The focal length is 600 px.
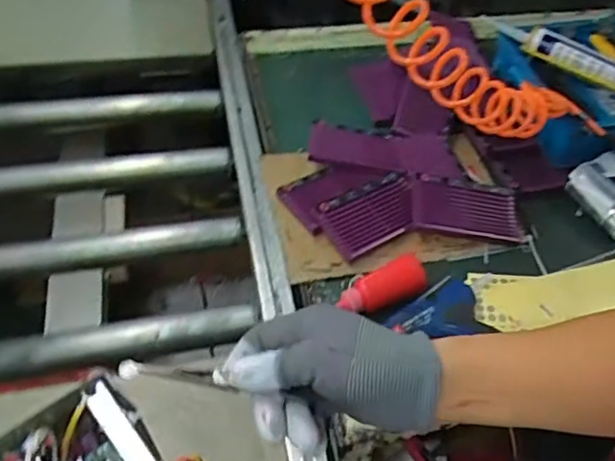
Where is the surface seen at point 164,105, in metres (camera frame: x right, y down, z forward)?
(-0.239, -0.211, 1.058)

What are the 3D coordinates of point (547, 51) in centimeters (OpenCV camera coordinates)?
(39.9, -29.9, 96.6)

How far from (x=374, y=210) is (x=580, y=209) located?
0.316m

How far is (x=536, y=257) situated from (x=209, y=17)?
2.736 feet

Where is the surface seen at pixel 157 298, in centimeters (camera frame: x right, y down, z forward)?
(-39.3, 18.1, 164.6)

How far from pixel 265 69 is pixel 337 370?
31.02 inches

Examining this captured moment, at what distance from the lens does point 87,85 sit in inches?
45.35

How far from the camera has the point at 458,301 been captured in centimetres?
70.3

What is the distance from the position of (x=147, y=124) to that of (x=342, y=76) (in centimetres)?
35.0

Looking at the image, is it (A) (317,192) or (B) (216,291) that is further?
(B) (216,291)

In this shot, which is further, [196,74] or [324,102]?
[196,74]

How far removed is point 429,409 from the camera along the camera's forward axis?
0.351 metres

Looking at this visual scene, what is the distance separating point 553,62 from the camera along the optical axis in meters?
0.968

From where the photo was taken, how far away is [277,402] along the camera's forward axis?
0.382m

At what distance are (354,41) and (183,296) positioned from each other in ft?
2.849

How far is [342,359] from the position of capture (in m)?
0.349

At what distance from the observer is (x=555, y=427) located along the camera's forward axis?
14.42 inches

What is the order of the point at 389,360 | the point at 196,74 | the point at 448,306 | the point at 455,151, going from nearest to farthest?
the point at 389,360
the point at 448,306
the point at 455,151
the point at 196,74

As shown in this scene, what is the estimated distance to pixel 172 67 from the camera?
114.1 centimetres

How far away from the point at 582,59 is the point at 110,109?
0.781 metres

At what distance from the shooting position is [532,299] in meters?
0.732

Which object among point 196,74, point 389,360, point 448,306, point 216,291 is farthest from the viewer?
point 216,291
